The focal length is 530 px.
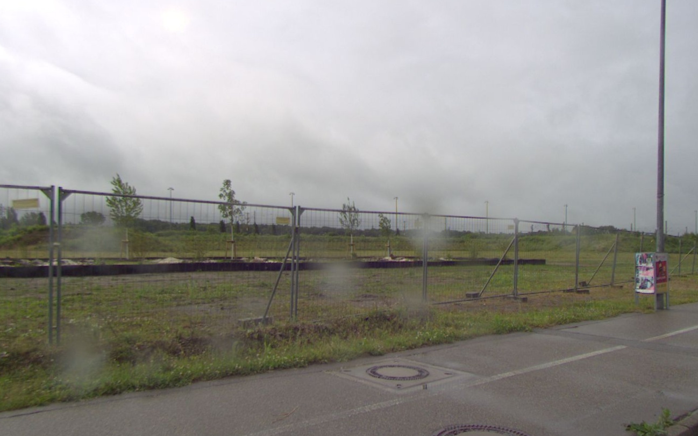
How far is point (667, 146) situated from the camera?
12.1 m

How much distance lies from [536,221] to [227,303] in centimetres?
818

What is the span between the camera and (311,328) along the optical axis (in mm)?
7146

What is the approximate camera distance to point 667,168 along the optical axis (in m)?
12.0

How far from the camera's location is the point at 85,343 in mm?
6667

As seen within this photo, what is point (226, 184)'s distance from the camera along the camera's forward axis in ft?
123

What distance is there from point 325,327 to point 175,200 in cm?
257

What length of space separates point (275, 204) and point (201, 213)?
3.88 ft

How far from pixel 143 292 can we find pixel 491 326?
10.9 metres

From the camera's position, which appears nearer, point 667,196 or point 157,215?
point 157,215

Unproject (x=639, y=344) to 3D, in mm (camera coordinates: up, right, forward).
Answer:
(-1701, 4059, 7370)

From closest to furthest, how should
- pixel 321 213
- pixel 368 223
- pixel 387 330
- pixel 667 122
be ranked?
pixel 387 330 → pixel 321 213 → pixel 368 223 → pixel 667 122

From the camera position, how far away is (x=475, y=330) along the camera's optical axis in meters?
7.96

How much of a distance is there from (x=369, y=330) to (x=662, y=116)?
885cm

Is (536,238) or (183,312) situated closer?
(183,312)

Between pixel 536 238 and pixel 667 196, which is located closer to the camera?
pixel 667 196

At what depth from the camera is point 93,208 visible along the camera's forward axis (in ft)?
20.6

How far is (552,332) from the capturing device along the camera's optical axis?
8432 mm

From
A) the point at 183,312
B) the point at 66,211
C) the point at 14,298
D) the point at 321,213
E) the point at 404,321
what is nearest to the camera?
the point at 66,211

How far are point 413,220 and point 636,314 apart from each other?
473cm

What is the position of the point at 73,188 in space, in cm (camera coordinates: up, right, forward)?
(32, -317, 619)

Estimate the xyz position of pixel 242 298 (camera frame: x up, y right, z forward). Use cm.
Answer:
(-207, -285, 1423)

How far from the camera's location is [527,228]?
1358cm
